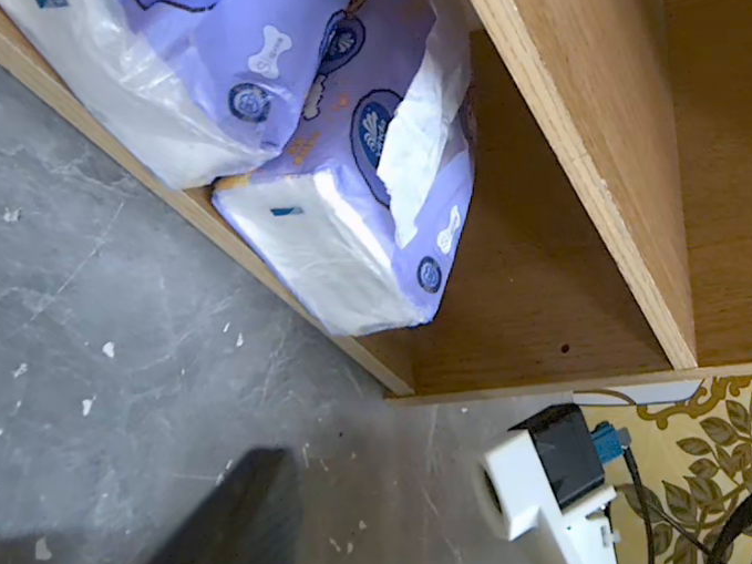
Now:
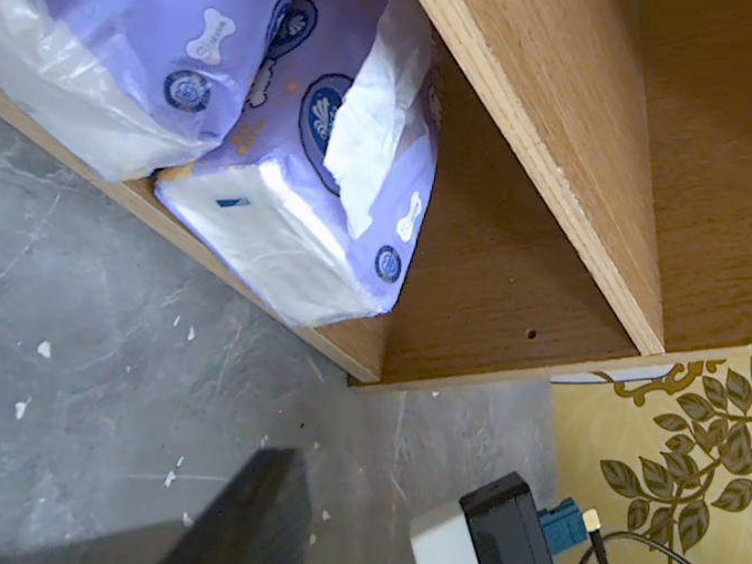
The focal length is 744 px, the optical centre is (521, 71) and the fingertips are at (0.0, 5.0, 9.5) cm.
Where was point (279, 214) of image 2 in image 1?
[331, 223]
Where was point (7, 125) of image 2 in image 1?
[79, 134]
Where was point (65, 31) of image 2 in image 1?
[145, 44]
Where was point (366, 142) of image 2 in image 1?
[414, 154]
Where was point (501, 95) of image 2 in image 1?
[550, 107]
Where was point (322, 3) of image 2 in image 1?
[370, 22]
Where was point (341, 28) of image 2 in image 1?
[388, 45]
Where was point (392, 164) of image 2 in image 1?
[436, 177]
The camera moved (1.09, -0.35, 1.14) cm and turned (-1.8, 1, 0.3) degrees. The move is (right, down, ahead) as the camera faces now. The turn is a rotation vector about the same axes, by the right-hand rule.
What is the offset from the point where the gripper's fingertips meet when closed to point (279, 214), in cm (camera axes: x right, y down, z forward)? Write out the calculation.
Match in image 1: (331, 223)
Lens distortion: small
Corrected for the turn = (331, 223) rotated by (1.8, -1, -0.3) degrees = (319, 200)
Disparity in x = 319 - 279 = 40 px
Pixels from centre = 319 - 521 = -202 px
Depth = (focal length · move right - pixels from centre · move ahead) / disparity = (744 · 1.09 - (-202) · 1.14) / 40 = (810.96 - (-230.28)) / 40 = 1041.24 / 40 = 26.0 cm
Right of the camera ≈ -8.5 cm
Down from the camera ≈ 4.7 cm
Offset = (right, down, depth) - fingertips = (-8.5, 4.7, 26.0) - (0.0, 5.0, 9.5) = (-8.5, -0.3, 16.5) cm
Between the fingers? no
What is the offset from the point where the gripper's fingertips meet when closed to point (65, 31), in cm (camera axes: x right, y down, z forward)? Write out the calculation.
Match in image 1: (145, 44)
Lens distortion: small
Corrected for the turn = (145, 44) rotated by (1.8, -1, -0.3) degrees = (128, 22)
Disparity in x = 128 - 65 = 63 px
Pixels from centre = 128 - 521 = -393 px
Depth = (focal length · move right - pixels from centre · move ahead) / disparity = (744 · 1.09 - (-393) · 1.14) / 63 = (810.96 - (-448.02)) / 63 = 1258.98 / 63 = 20.0 cm
Right of the camera = (x - centre x) · depth / focal length = (65 - 521) · 20.0 / 744 = -12.3 cm
Down from the camera = (y - centre y) · depth / focal length = (31 - 71) · 20.0 / 744 = -1.1 cm
Offset = (right, down, depth) - fingertips = (-12.3, -1.1, 20.0) - (0.0, 5.0, 9.5) = (-12.3, -6.1, 10.5) cm
Between the fingers? no
